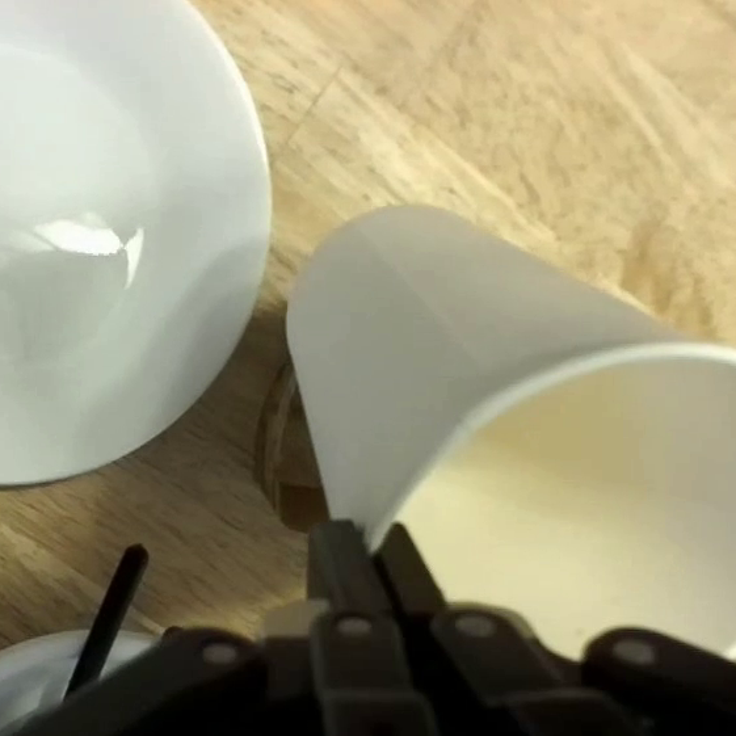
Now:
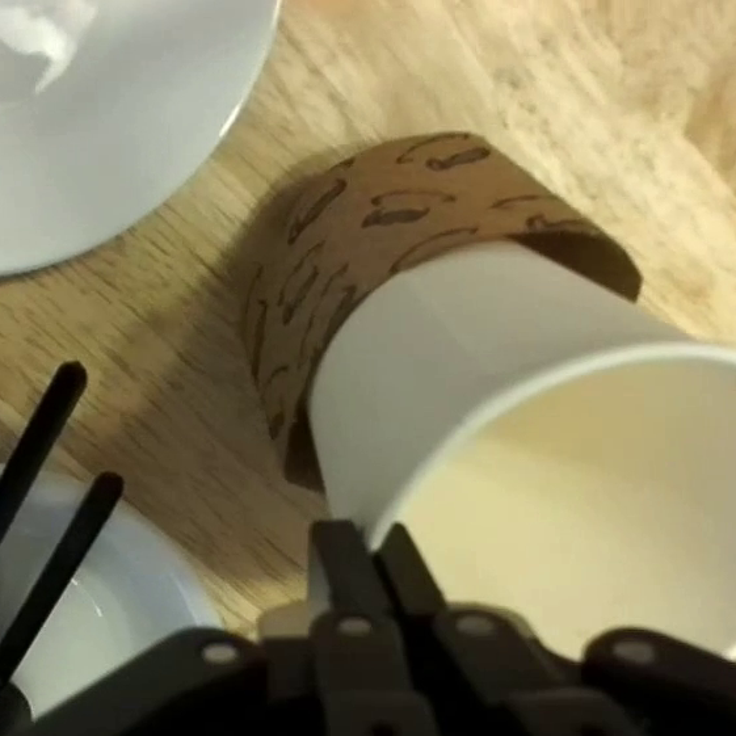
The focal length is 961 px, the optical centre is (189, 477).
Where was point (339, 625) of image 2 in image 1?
on the gripper
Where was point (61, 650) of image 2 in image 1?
out of view
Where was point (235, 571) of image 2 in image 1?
hidden
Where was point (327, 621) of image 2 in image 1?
on the gripper
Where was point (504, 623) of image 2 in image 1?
on the gripper
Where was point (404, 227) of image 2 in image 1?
hidden
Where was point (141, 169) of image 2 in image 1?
[173, 379]
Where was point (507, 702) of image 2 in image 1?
on the gripper
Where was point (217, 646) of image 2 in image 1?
on the gripper
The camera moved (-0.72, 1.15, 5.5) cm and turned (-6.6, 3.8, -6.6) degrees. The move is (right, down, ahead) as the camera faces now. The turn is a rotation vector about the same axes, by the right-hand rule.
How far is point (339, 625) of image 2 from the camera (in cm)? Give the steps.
In image 1: it moves with the camera, so can't triangulate
Depth ~ 12.8 cm
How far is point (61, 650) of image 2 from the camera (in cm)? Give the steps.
In image 1: out of view, so can't triangulate
Depth ~ 29.6 cm
